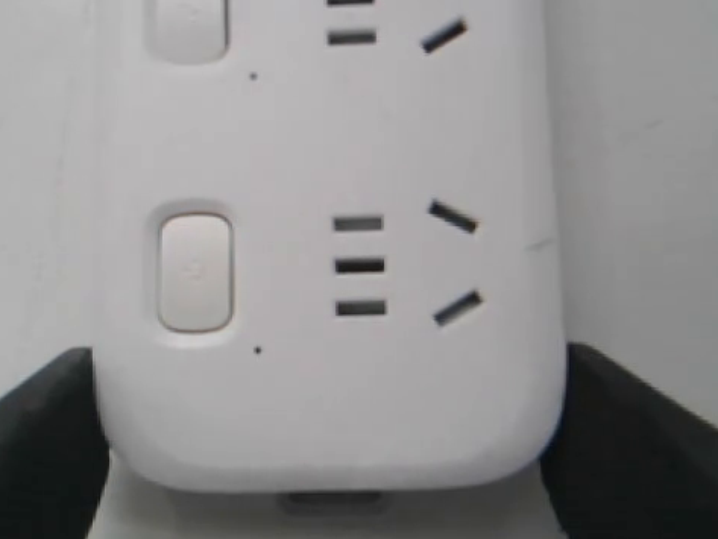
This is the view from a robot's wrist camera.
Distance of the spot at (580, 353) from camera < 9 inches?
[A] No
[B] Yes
B
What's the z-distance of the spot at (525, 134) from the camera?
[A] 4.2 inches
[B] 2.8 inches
A
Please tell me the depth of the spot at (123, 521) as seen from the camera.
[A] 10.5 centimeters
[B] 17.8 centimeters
A
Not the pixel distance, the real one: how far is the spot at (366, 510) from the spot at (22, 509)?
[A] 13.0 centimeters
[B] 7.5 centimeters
B
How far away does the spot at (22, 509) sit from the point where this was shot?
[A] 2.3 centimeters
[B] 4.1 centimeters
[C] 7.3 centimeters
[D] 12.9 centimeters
C
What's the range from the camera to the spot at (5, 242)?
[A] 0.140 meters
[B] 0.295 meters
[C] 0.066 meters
A
